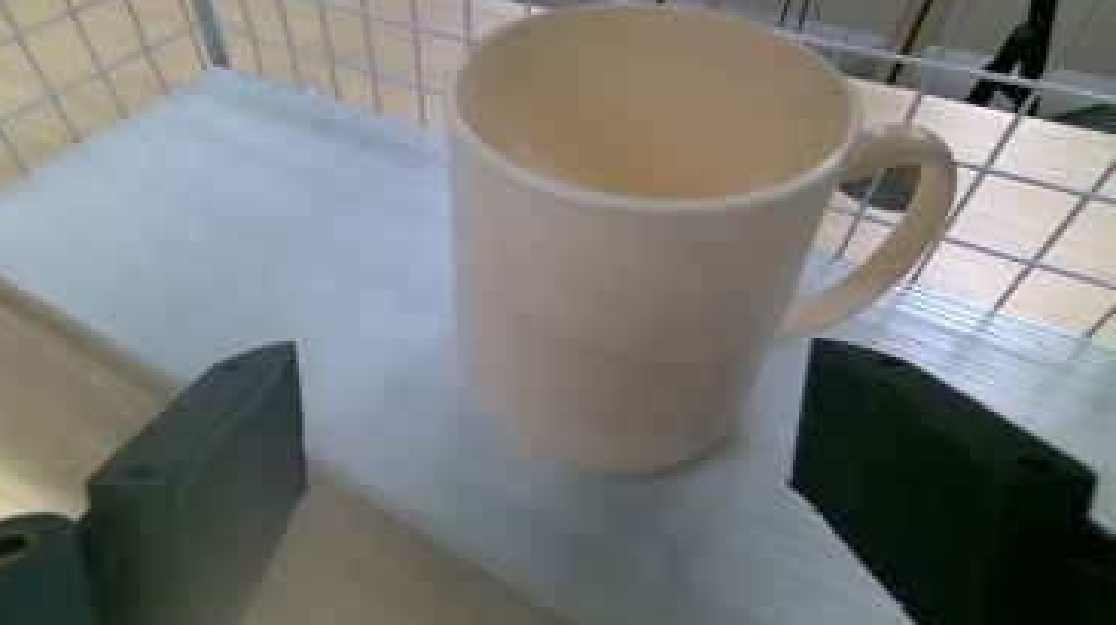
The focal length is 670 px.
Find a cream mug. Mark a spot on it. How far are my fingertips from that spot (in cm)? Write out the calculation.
Where the fingertips would meet: pixel (545, 376), depth: about 11.2 cm
Cream mug: pixel (657, 138), depth: about 17.0 cm
Ahead = object depth - fingertip depth = 17.0 - 11.2 = 5.8 cm
Right of the fingertips: about 3.3 cm
Down from the fingertips: about -5.8 cm
Distance = sqrt(ahead^2 + right^2 + down^2) = sqrt(5.8^2 + 3.3^2 + (-5.8)^2) = 8.8 cm
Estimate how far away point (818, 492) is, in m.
0.10
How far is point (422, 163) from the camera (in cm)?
27.8
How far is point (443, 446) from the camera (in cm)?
18.4
